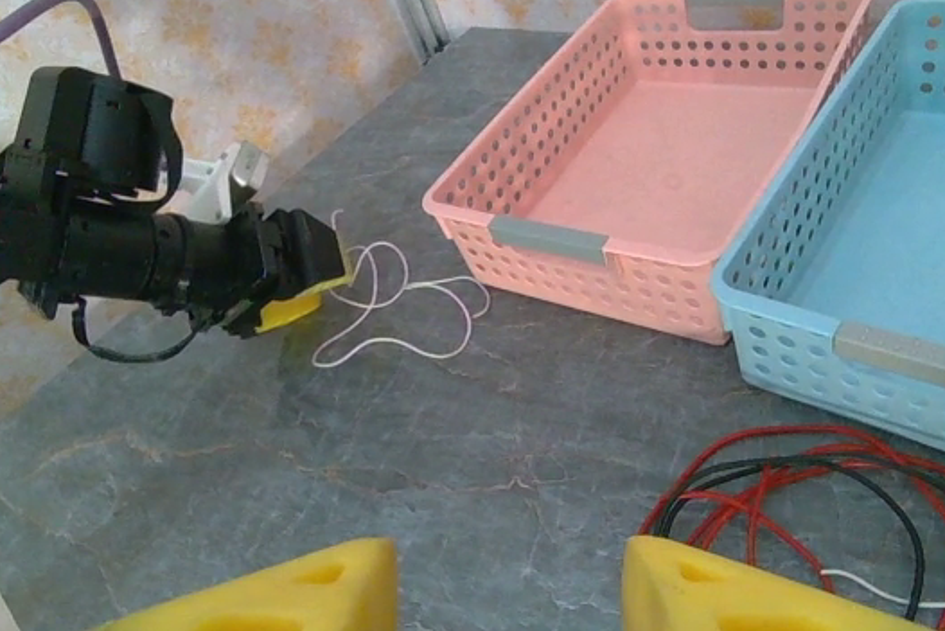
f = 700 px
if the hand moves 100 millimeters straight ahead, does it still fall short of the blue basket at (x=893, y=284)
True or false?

true

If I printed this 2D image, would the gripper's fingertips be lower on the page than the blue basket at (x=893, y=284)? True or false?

true

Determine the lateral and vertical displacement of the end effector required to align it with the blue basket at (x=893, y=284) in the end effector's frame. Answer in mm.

right: 221 millimeters and down: 93 millimeters

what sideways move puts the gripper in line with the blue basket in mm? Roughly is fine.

right: 221 millimeters

